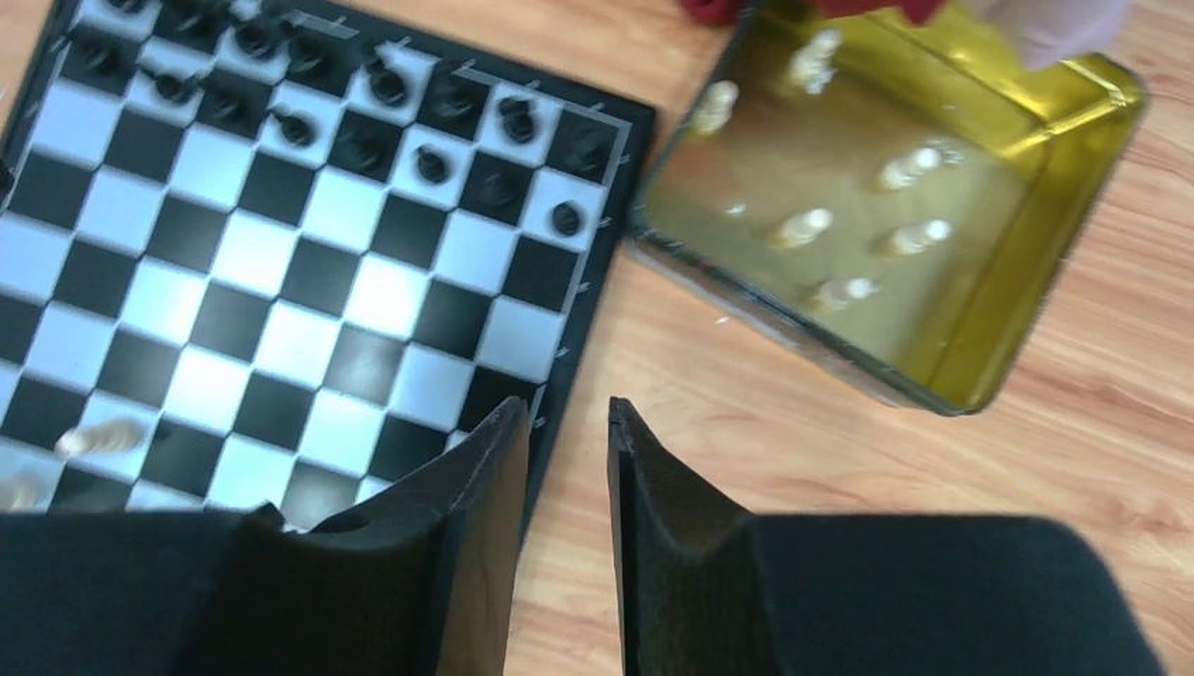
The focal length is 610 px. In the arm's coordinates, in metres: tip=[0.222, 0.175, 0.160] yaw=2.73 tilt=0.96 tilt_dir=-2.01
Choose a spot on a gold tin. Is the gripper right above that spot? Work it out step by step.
Gold tin: pixel (986, 352)
Going straight down, the gripper lands at: (566, 403)
Gap right in the picture ~ 0.187 m
Gap up in the picture ~ 0.023 m
Picture right, in the arm's axes = (cos(yaw), sin(yaw)) = (cos(2.73), sin(2.73)) = (-0.916, 0.400)
Picture up, in the arm's axes = (-sin(yaw), cos(yaw)) = (-0.400, -0.916)
Move = gap right * picture right + gap up * picture up = 0.187 * (-0.916, 0.400) + 0.023 * (-0.400, -0.916) = (-0.180, 0.054) m
Goal = tip + move = (0.222, 0.175) + (-0.180, 0.054) = (0.042, 0.229) m
Distance to move = sqrt((-0.180)**2 + 0.054**2) = 0.188 m
Lined up (within 0.02 m)? 0.188 >= 0.02, so no
